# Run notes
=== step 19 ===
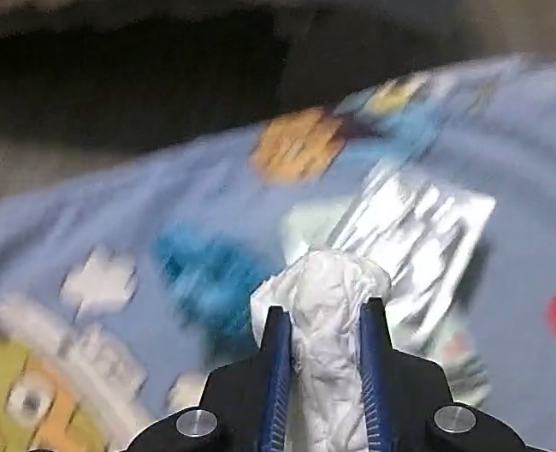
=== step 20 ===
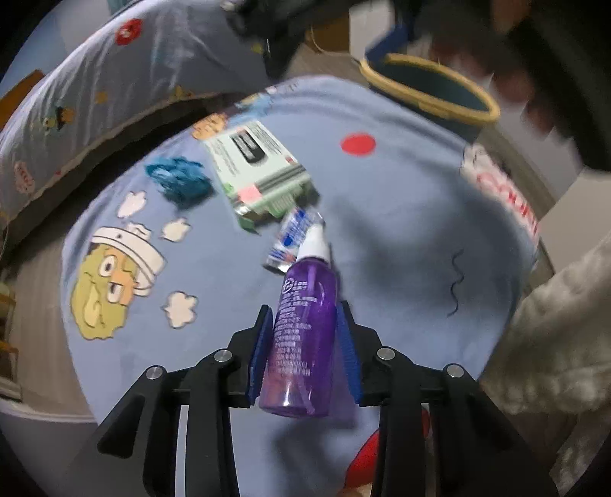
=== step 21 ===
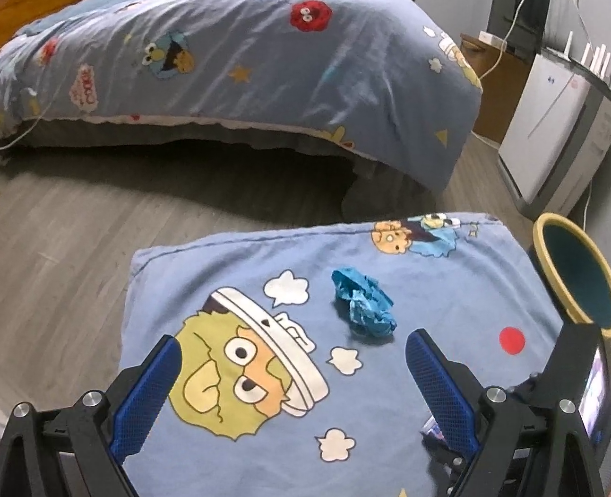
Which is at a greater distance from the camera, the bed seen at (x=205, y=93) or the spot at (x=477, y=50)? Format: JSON {"value": "spot at (x=477, y=50)"}
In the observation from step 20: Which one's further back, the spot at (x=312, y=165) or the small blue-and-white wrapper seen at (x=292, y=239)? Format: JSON {"value": "spot at (x=312, y=165)"}
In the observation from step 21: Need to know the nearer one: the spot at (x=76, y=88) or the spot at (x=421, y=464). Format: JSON {"value": "spot at (x=421, y=464)"}
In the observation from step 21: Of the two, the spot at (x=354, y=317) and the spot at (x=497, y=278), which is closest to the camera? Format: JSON {"value": "spot at (x=354, y=317)"}
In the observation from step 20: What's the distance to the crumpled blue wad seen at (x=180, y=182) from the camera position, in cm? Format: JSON {"value_cm": 19.4}
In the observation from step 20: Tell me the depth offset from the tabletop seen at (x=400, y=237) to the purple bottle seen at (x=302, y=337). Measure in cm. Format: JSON {"value_cm": -7.8}
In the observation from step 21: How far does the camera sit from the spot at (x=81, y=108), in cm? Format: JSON {"value_cm": 59.3}
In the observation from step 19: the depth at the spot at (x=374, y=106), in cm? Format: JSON {"value_cm": 34.9}
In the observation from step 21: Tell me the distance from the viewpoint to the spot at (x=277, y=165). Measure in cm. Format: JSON {"value_cm": 82.0}
